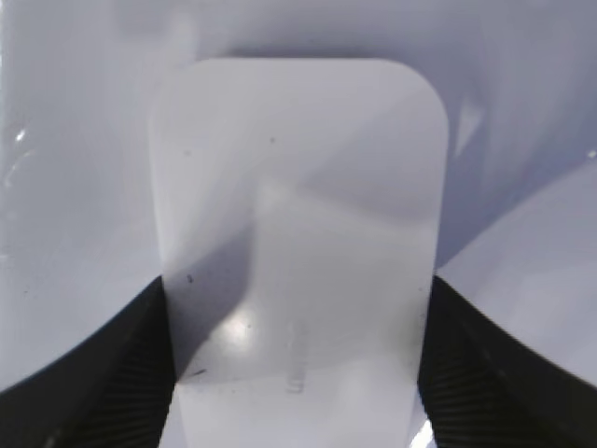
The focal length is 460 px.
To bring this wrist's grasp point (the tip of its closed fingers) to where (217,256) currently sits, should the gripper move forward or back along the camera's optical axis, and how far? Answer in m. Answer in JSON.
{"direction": "back", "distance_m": 0.022}

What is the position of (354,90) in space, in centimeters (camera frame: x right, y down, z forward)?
(1.0, -2.3, 8.9)

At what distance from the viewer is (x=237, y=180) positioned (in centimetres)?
9.4

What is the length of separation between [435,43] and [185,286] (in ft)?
0.28

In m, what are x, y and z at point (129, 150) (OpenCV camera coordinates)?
(-0.049, -0.016, 0.131)

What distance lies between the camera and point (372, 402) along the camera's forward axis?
11.4 centimetres

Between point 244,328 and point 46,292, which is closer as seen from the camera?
point 244,328

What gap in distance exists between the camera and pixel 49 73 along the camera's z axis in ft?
0.40

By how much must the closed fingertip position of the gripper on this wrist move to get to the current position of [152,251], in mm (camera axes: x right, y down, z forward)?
(-46, -11, 25)

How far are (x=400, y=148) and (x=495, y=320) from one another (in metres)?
0.09

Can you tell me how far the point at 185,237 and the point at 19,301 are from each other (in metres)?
0.10

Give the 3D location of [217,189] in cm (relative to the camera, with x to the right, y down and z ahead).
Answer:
(-1.7, -0.4, 9.4)

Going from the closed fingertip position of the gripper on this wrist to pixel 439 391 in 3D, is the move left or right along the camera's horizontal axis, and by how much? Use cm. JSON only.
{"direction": "right", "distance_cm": 3.1}

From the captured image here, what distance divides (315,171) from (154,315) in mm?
45

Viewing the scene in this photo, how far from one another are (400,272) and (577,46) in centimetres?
7.5

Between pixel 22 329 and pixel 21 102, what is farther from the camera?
pixel 22 329

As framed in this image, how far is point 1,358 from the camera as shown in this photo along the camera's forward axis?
0.17 meters

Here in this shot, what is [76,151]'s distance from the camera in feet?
0.43

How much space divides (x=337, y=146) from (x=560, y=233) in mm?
90

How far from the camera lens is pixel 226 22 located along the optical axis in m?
0.12

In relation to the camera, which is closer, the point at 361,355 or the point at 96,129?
the point at 361,355

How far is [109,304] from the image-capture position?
0.16m

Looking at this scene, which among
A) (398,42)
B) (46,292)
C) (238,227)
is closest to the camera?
(238,227)

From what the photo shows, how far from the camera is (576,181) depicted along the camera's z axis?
133 millimetres

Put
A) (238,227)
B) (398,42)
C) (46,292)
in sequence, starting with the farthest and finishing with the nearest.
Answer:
1. (46,292)
2. (398,42)
3. (238,227)

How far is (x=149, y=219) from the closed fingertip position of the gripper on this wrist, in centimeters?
5.4

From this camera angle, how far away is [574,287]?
151 mm
